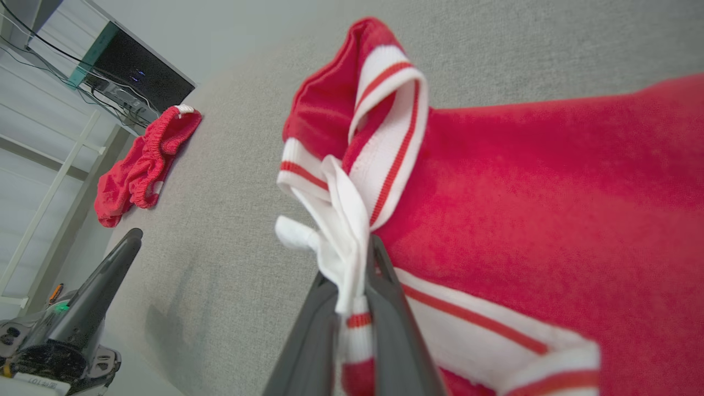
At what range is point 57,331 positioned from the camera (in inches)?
6.84

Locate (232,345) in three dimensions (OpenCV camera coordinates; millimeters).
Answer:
(-92, 97, 207)

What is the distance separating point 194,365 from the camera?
8.82 inches

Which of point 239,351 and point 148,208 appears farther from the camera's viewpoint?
point 148,208

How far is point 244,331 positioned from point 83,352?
0.111 meters

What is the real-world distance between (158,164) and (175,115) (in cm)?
7.4

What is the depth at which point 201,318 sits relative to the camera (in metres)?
0.238

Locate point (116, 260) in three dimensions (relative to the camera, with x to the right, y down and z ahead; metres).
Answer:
(-0.188, 0.033, 0.212)

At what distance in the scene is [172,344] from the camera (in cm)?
24.9

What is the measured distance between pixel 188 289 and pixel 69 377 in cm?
10.1

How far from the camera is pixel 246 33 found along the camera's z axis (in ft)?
2.364

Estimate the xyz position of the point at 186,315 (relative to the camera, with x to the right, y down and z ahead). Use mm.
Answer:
(-154, 90, 250)

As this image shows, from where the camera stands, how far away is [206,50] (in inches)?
31.60

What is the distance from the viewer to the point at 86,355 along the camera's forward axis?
7.26 inches

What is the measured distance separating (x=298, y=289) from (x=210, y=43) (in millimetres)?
897

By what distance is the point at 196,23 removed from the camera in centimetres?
72.8

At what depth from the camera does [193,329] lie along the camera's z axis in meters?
0.239

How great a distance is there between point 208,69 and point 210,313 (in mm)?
906

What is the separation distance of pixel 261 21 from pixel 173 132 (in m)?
0.481
